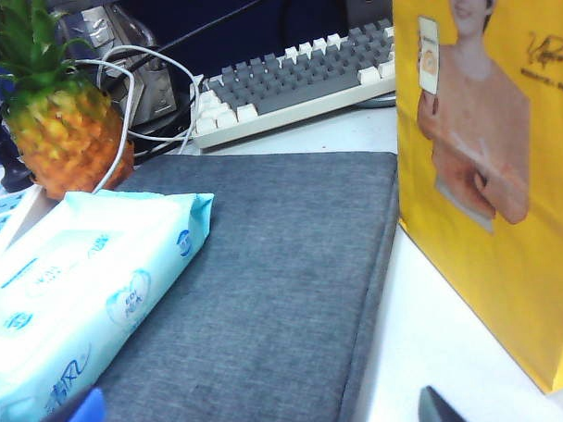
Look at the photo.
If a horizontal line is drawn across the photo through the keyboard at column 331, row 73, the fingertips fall below it.
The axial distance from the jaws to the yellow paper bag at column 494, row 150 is 4.3 in.
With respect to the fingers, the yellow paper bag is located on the right.
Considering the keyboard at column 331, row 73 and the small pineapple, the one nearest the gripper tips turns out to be the small pineapple.
